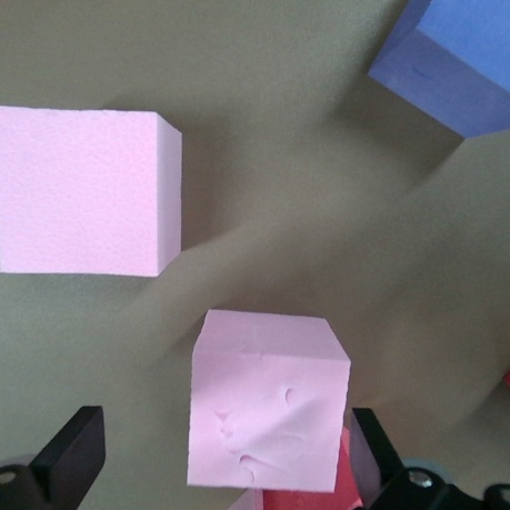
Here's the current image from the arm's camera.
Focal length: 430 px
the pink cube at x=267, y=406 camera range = 17 cm.
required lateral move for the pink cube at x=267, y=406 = Right.
